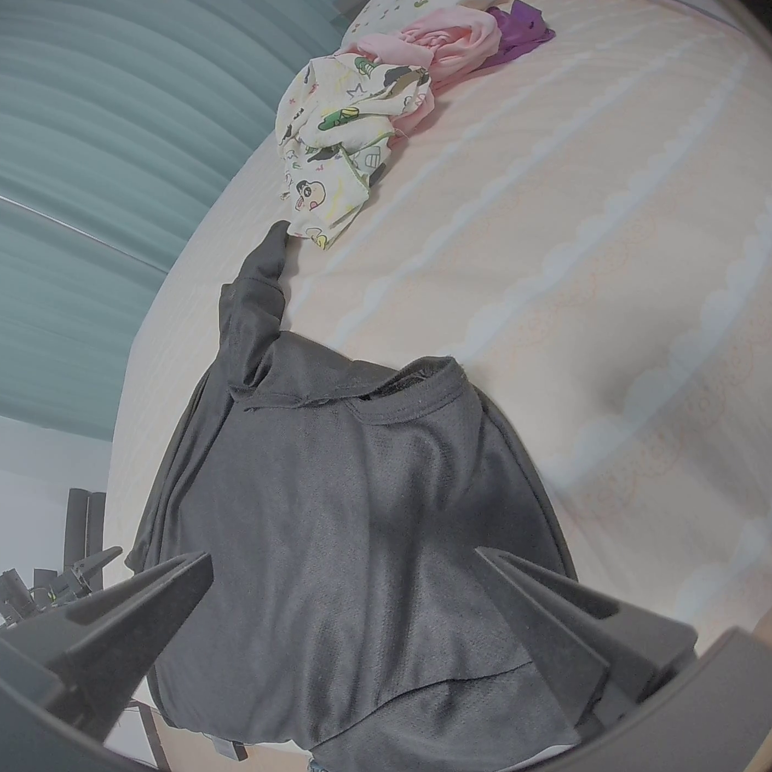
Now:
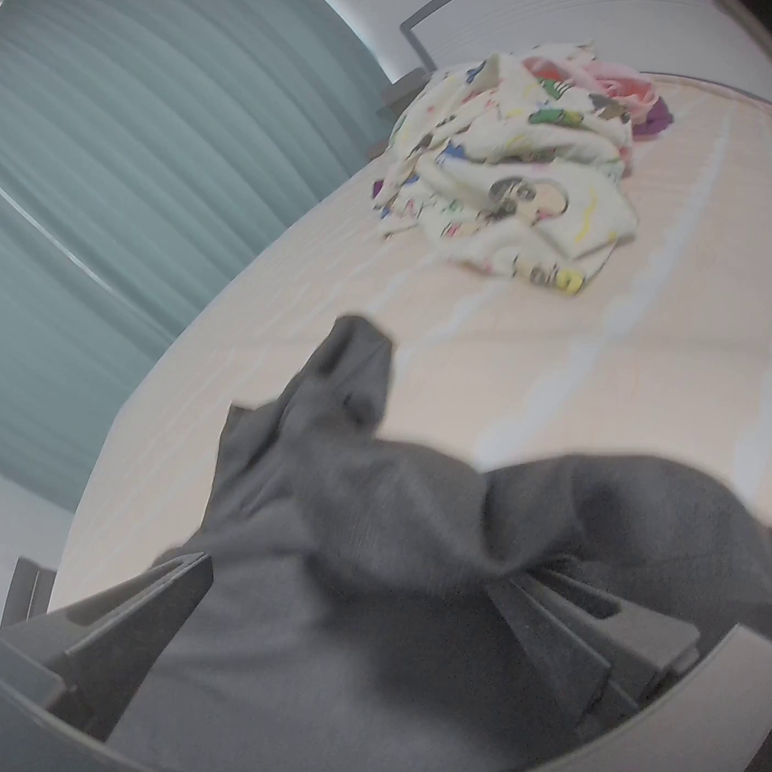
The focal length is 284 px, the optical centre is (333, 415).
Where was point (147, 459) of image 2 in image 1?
[162, 369]
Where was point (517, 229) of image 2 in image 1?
[306, 213]
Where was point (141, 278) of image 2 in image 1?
[129, 224]
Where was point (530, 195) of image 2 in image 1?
[308, 193]
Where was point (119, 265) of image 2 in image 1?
[107, 216]
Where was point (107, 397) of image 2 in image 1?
[121, 333]
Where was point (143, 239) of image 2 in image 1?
[123, 189]
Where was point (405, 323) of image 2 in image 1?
hidden
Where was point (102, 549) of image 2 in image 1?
[142, 434]
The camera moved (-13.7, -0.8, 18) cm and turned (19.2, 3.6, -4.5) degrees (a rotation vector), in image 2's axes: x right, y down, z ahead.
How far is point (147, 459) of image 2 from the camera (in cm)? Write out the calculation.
Match in image 1: (162, 369)
Lens distortion: too large to triangulate
Depth by eye ≈ 37.2 cm
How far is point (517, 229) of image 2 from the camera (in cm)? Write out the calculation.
Match in image 1: (306, 213)
Lens distortion: too large to triangulate
Depth by eye ≈ 12.5 cm
